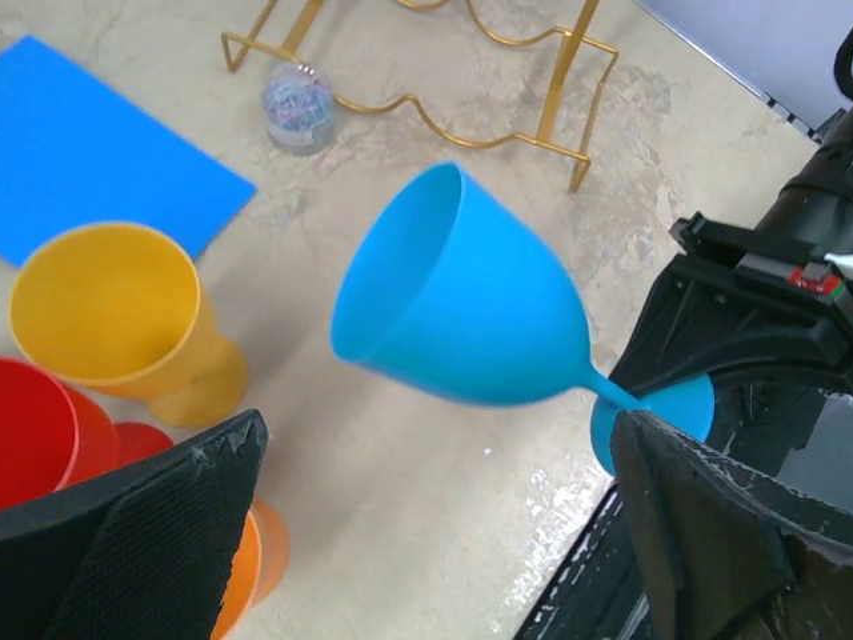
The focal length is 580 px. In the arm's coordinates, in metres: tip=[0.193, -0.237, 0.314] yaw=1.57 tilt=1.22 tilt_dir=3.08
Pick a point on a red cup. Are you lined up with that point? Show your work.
Red cup: pixel (11, 436)
Where the gripper would land, going straight down: (390, 509)
Gap right in the picture: about -0.193 m
Gap up in the picture: about 0.020 m
Picture right, in the arm's axes = (cos(yaw), sin(yaw)) = (cos(1.57), sin(1.57)) = (0.001, 1.000)
Picture up, in the arm's axes = (-sin(yaw), cos(yaw)) = (-1.000, 0.001)
Move = gap right * picture right + gap up * picture up = -0.193 * (0.001, 1.000) + 0.020 * (-1.000, 0.001) = (-0.020, -0.193) m
Goal = tip + move = (0.193, -0.237) + (-0.020, -0.193) = (0.173, -0.430) m
Distance to move = sqrt((-0.020)^2 + (-0.193)^2) = 0.194 m
Lined up (within 0.02 m)? 0.194 >= 0.02, so no
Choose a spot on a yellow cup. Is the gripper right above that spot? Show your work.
Yellow cup: pixel (112, 319)
Where the gripper would land, going straight down: (390, 509)
Gap right in the picture: about -0.172 m
Gap up in the picture: about 0.093 m
Picture right, in the arm's axes = (cos(yaw), sin(yaw)) = (cos(1.57), sin(1.57)) = (0.001, 1.000)
Picture up, in the arm's axes = (-sin(yaw), cos(yaw)) = (-1.000, 0.001)
Move = gap right * picture right + gap up * picture up = -0.172 * (0.001, 1.000) + 0.093 * (-1.000, 0.001) = (-0.093, -0.172) m
Goal = tip + move = (0.193, -0.237) + (-0.093, -0.172) = (0.100, -0.409) m
Distance to move = sqrt((-0.093)^2 + (-0.172)^2) = 0.196 m
Lined up (within 0.02 m)? 0.196 >= 0.02, so no
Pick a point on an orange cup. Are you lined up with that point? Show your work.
Orange cup: pixel (245, 586)
Where the gripper would land, going straight down: (390, 509)
Gap right in the picture: about -0.075 m
Gap up in the picture: about -0.046 m
Picture right, in the arm's axes = (cos(yaw), sin(yaw)) = (cos(1.57), sin(1.57)) = (0.001, 1.000)
Picture up, in the arm's axes = (-sin(yaw), cos(yaw)) = (-1.000, 0.001)
Move = gap right * picture right + gap up * picture up = -0.075 * (0.001, 1.000) + (-0.046) * (-1.000, 0.001) = (0.046, -0.075) m
Goal = tip + move = (0.193, -0.237) + (0.046, -0.075) = (0.239, -0.312) m
Distance to move = sqrt(0.046^2 + (-0.075)^2) = 0.088 m
Lined up (within 0.02 m)? 0.088 >= 0.02, so no
